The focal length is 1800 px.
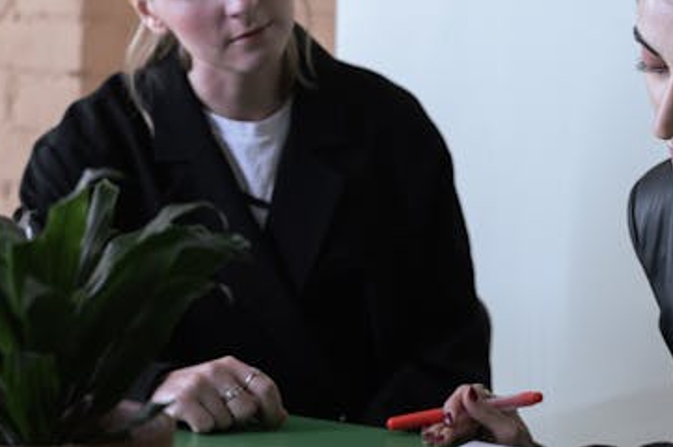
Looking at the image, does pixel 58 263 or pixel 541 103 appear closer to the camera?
pixel 58 263

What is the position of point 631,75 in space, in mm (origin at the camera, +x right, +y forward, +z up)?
(378, 2289, 190)

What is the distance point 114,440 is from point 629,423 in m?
1.43

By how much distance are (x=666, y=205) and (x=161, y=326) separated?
96cm

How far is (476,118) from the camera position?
2464 mm

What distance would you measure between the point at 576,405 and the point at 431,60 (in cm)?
52

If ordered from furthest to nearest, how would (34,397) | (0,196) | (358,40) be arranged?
(0,196), (358,40), (34,397)

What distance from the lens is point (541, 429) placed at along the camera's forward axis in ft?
8.16

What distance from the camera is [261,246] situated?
2114 millimetres

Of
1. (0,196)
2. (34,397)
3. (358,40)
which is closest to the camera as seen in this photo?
(34,397)

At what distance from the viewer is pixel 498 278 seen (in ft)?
8.13

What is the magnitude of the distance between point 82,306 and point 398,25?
155 cm

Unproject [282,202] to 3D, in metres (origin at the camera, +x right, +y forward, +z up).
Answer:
(-0.06, 2.14, 0.03)

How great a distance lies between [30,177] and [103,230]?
1152mm

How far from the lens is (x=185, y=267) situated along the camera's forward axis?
106 cm

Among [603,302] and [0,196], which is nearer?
[603,302]

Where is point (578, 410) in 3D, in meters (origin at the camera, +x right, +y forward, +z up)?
(0.33, 2.42, -0.25)

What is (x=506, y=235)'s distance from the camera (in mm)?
2460

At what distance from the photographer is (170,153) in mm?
2163

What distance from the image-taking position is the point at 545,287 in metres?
2.43

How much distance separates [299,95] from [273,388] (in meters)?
0.54

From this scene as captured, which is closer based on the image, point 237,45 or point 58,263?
point 58,263

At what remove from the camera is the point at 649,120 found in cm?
229
